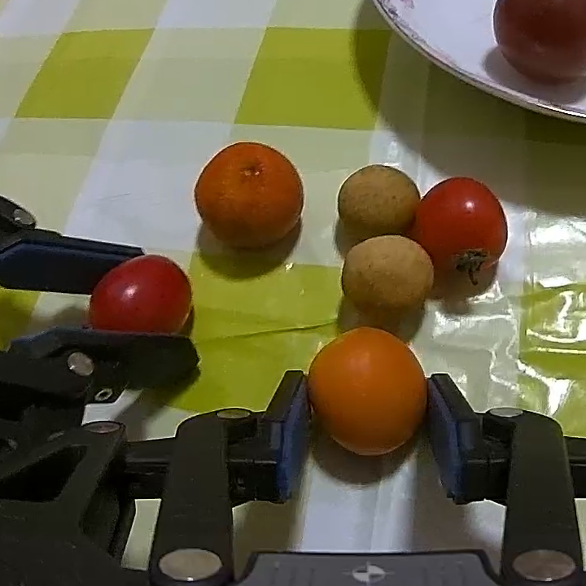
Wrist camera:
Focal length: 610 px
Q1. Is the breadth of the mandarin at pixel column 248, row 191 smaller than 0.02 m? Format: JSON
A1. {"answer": false}

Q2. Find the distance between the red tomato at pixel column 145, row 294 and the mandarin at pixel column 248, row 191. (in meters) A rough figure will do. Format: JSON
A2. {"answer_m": 0.04}

